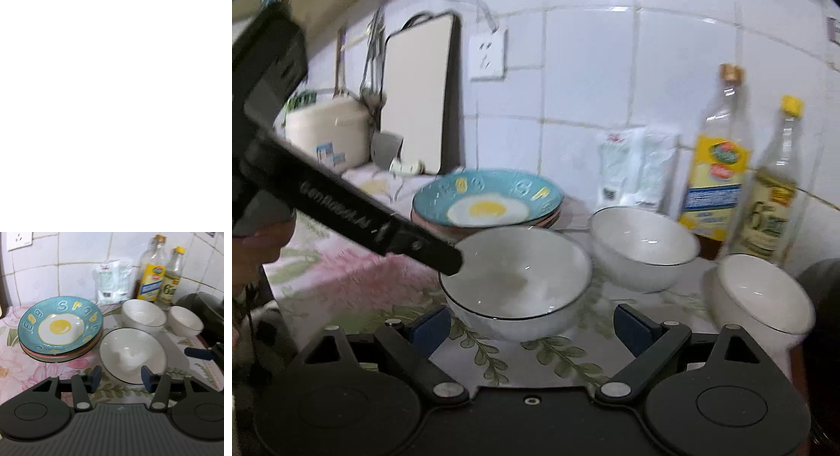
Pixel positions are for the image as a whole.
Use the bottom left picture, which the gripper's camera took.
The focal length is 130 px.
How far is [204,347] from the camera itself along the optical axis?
34.5 cm

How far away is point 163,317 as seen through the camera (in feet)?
1.035

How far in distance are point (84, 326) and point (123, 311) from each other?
0.099 metres

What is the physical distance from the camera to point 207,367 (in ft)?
0.952

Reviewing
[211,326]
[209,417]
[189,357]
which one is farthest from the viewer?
[211,326]

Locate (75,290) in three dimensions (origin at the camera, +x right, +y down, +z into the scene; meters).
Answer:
(-0.124, -0.174, 0.387)

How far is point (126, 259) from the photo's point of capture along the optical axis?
34.1cm

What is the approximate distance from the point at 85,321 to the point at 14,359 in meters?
0.200

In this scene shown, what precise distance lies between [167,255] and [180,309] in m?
0.201

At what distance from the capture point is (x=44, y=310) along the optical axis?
0.303m

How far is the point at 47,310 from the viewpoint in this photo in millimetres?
308

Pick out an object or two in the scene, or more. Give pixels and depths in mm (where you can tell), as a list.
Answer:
- white bag (113, 280): 352 mm
- dark wok (213, 312): 327 mm
- small white bowl (184, 321)
- teal fried-egg plate (61, 328): 282 mm
- medium white bowl (144, 314): 361 mm
- large white bowl (132, 352)

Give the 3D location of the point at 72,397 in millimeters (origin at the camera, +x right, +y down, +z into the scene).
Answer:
(-71, 96, 208)

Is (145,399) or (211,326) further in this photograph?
(211,326)

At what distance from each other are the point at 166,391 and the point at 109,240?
391mm

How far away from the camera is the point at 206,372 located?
27.8 cm

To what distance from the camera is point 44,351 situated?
0.219 metres

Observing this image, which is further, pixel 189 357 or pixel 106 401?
pixel 189 357
